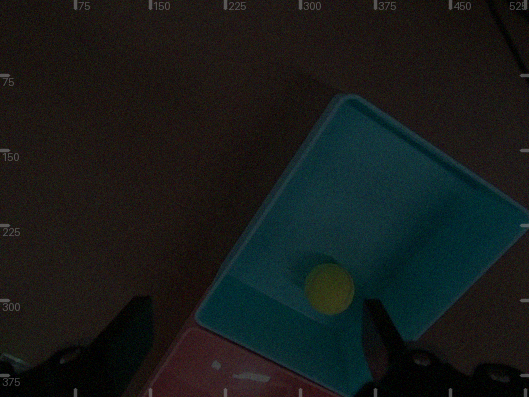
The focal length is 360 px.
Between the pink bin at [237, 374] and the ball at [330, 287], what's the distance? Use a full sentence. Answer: The real-world distance between the pink bin at [237, 374] and the ball at [330, 287] is approximately 26.6 cm.
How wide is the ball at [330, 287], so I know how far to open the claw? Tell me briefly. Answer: The width of the ball at [330, 287] is 6.4 cm.
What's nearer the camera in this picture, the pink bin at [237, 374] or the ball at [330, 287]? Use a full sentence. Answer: The pink bin at [237, 374] and the ball at [330, 287] differ in depth, and the closer of them is the ball.
